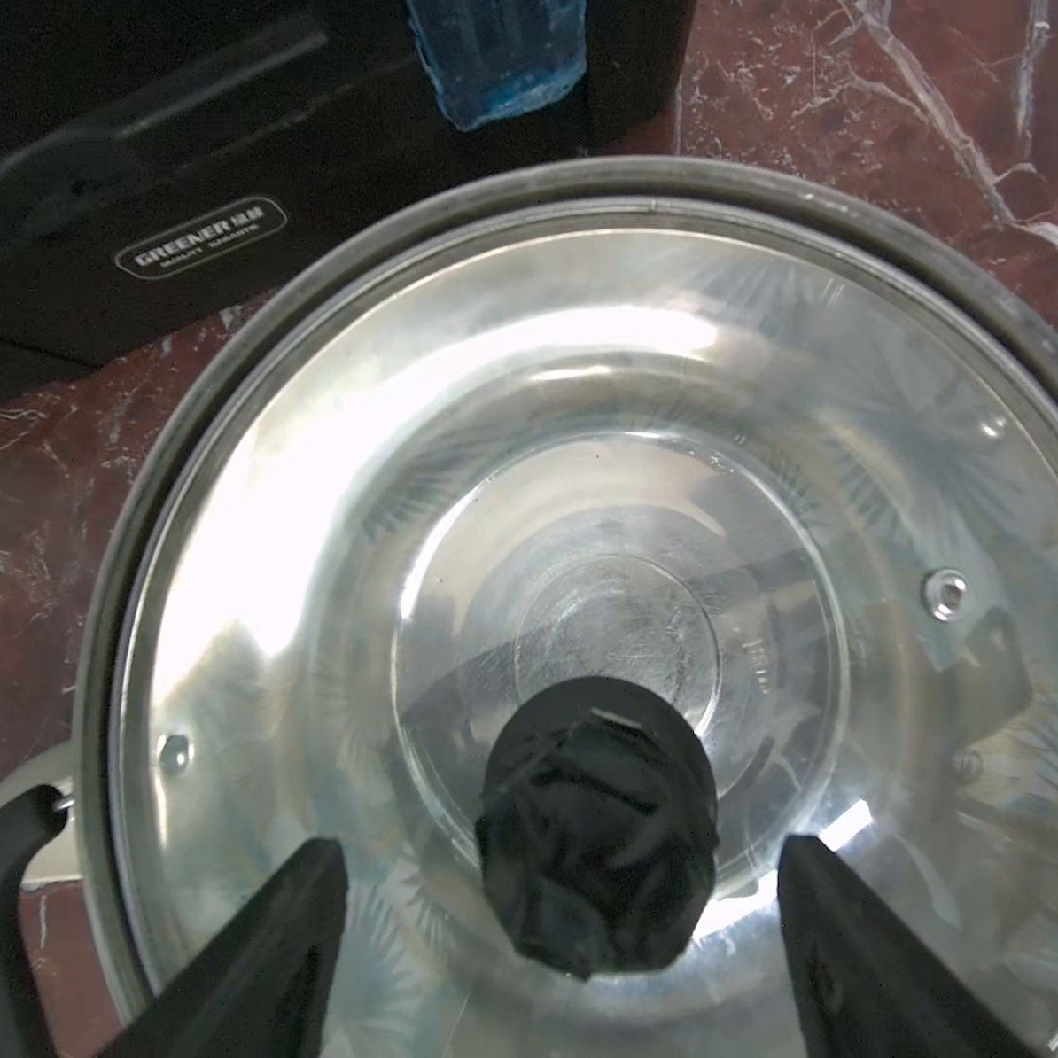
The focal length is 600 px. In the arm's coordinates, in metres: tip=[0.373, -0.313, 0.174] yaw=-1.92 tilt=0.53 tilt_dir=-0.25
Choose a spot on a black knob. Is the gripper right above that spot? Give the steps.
Black knob: pixel (575, 794)
Spot straight below the gripper: (582, 675)
Error right in the image ~ 0.003 m
Error up in the image ~ 0.011 m, after correcting for the viewing angle (in raw pixels, the point is below the landing spot)
Image right, in the arm's axes = (cos(yaw), sin(yaw)) = (cos(-1.92), sin(-1.92)) = (-0.342, -0.940)
Image up, in the arm's axes = (-sin(yaw), cos(yaw)) = (0.940, -0.342)
Move = error right * image right + error up * image up = 0.003 * (-0.342, -0.940) + 0.011 * (0.940, -0.342) = (0.009, -0.007) m
New position = tip + move = (0.373, -0.313) + (0.009, -0.007) = (0.382, -0.320) m
Distance to move = sqrt(0.009**2 + (-0.007)**2) = 0.011 m
Lined up (within 0.02 m)? 0.011 < 0.02, so yes
